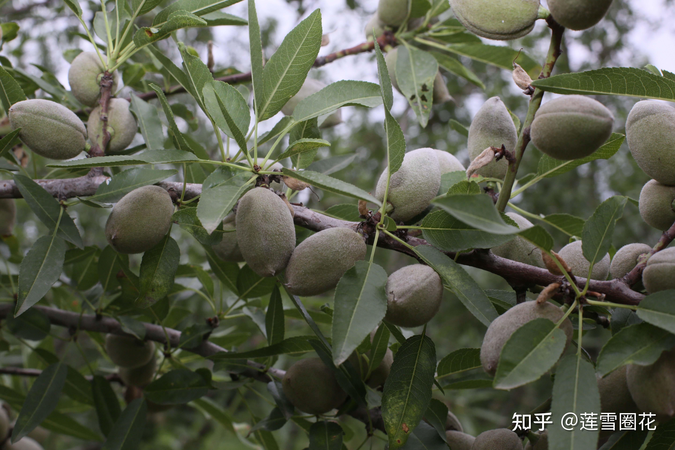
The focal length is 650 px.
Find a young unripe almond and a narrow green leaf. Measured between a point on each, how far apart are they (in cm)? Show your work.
Young unripe almond: at (264, 231), depth ≈ 27.0 cm
Narrow green leaf: at (358, 307), depth ≈ 24.8 cm
Offset across the image ≈ 4.8 cm
Depth offset = 27.0 − 24.8 = 2.2 cm
Total distance = √(offset across the image² + depth offset²) = √(4.8² + 2.2²) = 5.3 cm
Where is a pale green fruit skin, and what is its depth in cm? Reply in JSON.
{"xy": [514, 324], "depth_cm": 24.6}
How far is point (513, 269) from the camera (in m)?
0.28
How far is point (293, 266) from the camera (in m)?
0.27
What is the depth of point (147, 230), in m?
0.29
